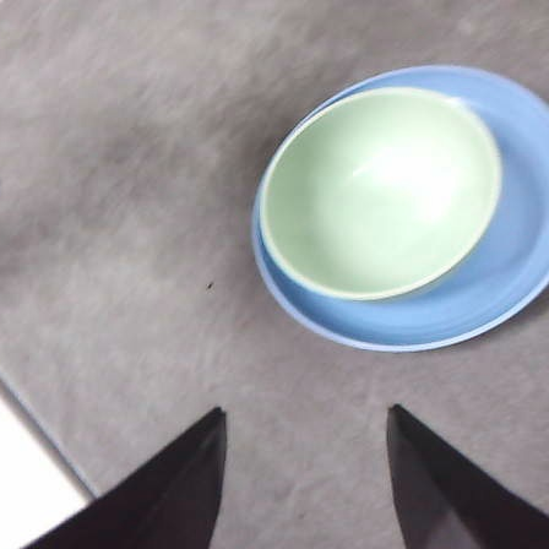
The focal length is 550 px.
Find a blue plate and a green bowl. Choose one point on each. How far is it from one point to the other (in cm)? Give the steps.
Blue plate: pixel (527, 244), depth ≈ 32.2 cm
Green bowl: pixel (380, 190), depth ≈ 36.9 cm
Gap in the image plane ≈ 8.8 cm
Depth gap = 36.9 - 32.2 = 4.7 cm
Distance = √(gap in the image plane² + depth gap²) = √(8.8² + 4.7²) = 10.0 cm
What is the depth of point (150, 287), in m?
0.41
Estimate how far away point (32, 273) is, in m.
0.45
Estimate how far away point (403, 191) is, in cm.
36.4
